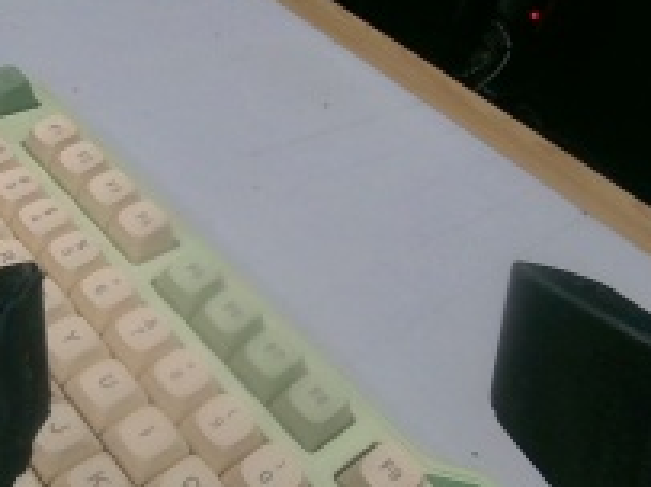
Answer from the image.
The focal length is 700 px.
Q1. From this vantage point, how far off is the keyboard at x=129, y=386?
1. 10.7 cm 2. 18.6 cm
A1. 2. 18.6 cm

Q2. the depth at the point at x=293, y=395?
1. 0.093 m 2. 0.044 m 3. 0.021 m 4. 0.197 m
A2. 4. 0.197 m

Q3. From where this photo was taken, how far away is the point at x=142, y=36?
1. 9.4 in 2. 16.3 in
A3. 2. 16.3 in

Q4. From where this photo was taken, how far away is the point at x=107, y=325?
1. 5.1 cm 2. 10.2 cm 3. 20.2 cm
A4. 3. 20.2 cm

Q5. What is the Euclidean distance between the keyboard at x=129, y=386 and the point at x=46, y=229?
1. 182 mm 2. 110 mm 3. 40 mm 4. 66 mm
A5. 4. 66 mm

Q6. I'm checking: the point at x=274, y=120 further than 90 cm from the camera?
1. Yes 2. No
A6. 2. No

